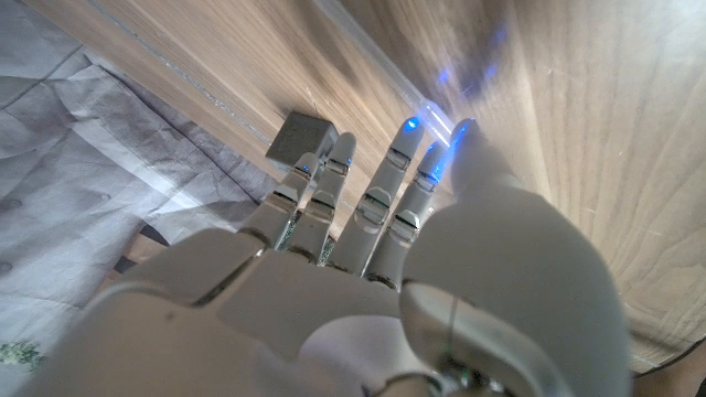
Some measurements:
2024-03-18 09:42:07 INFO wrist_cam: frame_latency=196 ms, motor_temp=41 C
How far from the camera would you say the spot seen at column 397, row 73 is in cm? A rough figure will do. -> 15cm.
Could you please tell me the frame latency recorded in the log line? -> 196 ms
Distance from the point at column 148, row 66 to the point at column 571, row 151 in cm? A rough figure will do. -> 51cm.
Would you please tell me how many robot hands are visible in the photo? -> There is one robot hand visible.
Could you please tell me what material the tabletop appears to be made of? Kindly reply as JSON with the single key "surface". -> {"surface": "wood"}
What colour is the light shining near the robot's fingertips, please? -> The light near the fingertips is blue.
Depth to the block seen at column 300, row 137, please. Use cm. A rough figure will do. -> 24cm.
